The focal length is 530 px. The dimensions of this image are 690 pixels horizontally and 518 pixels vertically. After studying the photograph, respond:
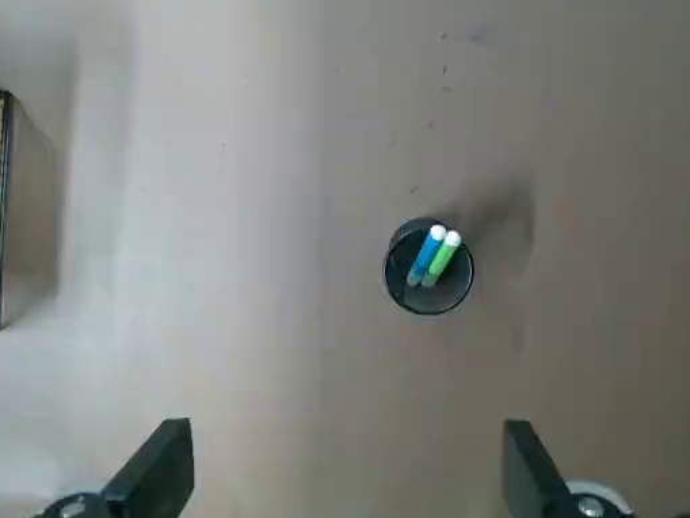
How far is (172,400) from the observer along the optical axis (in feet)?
2.232

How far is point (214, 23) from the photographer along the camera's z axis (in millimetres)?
579

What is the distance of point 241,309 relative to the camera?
646mm

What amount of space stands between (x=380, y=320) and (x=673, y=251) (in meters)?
0.348

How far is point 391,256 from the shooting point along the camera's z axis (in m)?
0.568

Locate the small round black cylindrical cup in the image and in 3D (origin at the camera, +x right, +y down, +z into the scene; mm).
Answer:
(410, 293), at (72, 38, 573)

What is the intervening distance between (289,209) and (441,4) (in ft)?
0.923

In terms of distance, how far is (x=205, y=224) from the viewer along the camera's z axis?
62.8 cm

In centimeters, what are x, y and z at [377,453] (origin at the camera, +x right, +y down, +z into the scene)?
(4.2, 24.5, 66.7)

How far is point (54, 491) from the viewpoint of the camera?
2.381 feet

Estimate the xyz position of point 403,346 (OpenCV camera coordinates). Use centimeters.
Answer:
(7.1, 10.5, 63.5)

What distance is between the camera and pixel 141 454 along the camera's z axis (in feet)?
0.403

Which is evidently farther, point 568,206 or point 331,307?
point 331,307

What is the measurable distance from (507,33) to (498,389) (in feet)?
1.356

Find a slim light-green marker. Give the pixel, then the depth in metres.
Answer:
(439, 261), 0.521 metres

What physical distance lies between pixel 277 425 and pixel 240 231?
0.249 meters

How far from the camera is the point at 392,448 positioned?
2.177 feet
